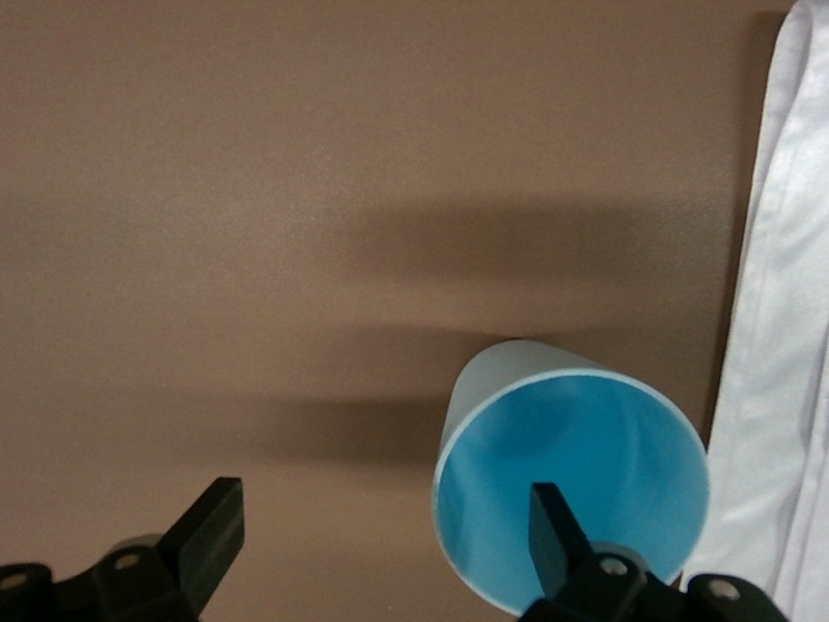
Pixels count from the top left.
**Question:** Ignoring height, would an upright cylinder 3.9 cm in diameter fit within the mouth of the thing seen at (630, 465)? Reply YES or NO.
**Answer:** YES

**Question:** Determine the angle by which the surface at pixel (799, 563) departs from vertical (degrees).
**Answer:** approx. 88°

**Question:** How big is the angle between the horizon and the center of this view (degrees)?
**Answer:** approx. 82°

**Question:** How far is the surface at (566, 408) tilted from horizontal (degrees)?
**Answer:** approx. 7°

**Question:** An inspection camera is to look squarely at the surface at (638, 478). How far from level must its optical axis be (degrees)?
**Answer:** approx. 1°

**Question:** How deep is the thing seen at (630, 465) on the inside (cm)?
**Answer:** approx. 8.1 cm

